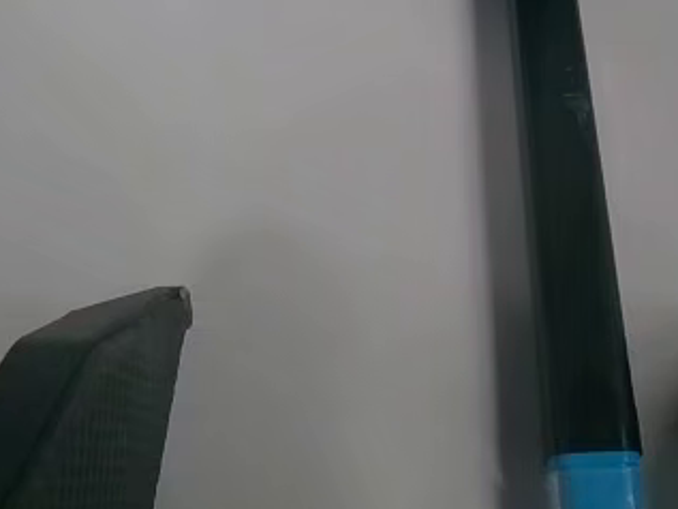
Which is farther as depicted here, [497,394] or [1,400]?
[497,394]

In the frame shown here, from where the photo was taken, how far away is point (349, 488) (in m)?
0.095

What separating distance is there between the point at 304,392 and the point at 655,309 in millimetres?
43

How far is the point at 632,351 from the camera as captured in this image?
98 millimetres

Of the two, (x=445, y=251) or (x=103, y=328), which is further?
(x=445, y=251)

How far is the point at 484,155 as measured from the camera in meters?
0.110

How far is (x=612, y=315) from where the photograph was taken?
9.2 cm

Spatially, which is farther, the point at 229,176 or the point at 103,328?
the point at 229,176

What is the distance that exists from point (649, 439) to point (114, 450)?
5.8 cm

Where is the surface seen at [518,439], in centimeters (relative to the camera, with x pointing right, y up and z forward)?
(2.1, -2.1, 9.6)

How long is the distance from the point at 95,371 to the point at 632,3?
8.9 centimetres

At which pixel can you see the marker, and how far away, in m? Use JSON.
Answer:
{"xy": [567, 163], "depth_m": 0.099}

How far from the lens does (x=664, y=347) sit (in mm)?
98

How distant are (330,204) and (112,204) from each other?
2.9 cm

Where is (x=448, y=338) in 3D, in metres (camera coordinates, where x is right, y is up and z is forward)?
(0.013, -0.010, 0.101)

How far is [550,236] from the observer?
0.317 ft

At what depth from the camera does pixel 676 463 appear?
9.3cm

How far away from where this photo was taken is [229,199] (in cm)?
11.1
